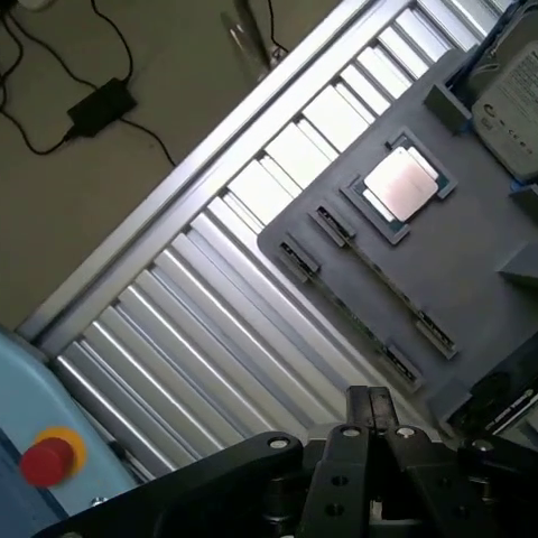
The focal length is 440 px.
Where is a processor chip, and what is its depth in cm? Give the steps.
Pixel: (399, 184)
Edge pixels: (376, 210), (425, 161)
Size in the image = √((425 - 376)² + (210 - 161)²) = 69 px
Real size ≈ 4.9 cm
Distance from the camera = focal length × real size / size in the image = 440 × 4.9 / 69 = 31.2 cm
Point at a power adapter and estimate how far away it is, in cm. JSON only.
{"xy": [99, 105], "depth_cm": 117.9}
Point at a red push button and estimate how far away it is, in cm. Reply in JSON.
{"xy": [46, 460], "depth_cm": 28.4}
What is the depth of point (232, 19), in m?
1.164
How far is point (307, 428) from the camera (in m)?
0.343
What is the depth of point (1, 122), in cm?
120.2
